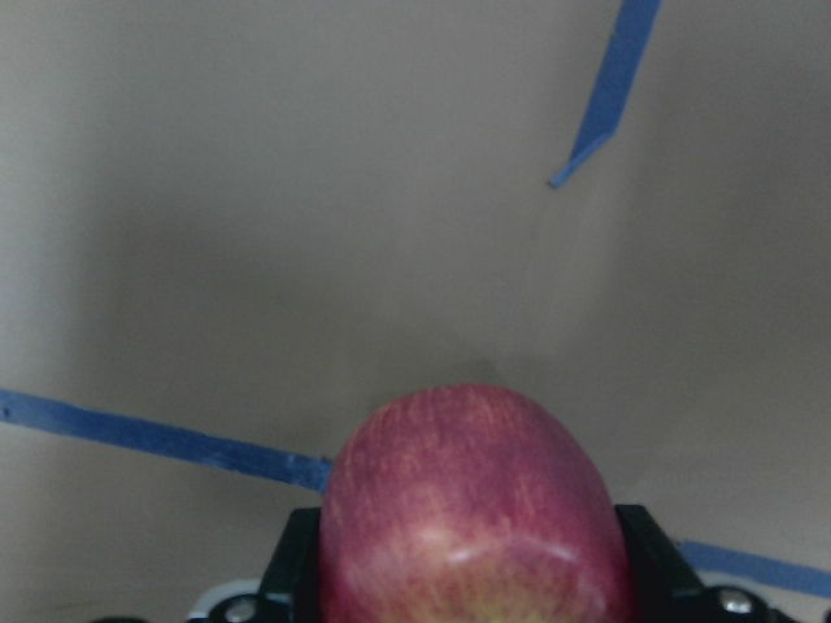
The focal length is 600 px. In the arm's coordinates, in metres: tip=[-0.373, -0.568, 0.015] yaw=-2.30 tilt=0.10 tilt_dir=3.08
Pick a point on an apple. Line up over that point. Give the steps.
Apple: at (469, 512)
Going straight down, the gripper lands at: (456, 490)
Offset right in the picture ≈ -0.003 m
Offset up in the picture ≈ 0.024 m, ignoring height (the point only appears below the landing spot because of the viewpoint)
Picture right, in the arm's axes = (cos(yaw), sin(yaw)) = (cos(-2.30), sin(-2.30)) = (-0.666, -0.746)
Picture up, in the arm's axes = (-sin(yaw), cos(yaw)) = (0.746, -0.666)
Move = offset right · picture right + offset up · picture up = -0.003 · (-0.666, -0.746) + 0.024 · (0.746, -0.666) = (0.020, -0.014) m
New position = tip + move = (-0.373, -0.568) + (0.020, -0.014) = (-0.353, -0.582) m
Distance to move = √(0.020² + (-0.014)²) = 0.024 m
Lined up before the move (within 0.02 m)? 0.024 ≥ 0.02, so no
